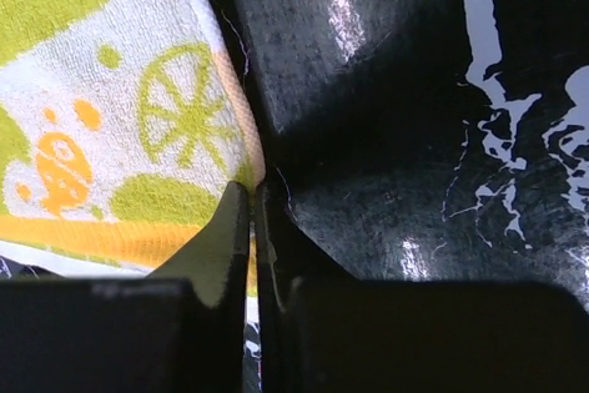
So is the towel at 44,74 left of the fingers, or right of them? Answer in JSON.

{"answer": "left"}

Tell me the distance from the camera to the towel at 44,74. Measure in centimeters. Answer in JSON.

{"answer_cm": 16.5}

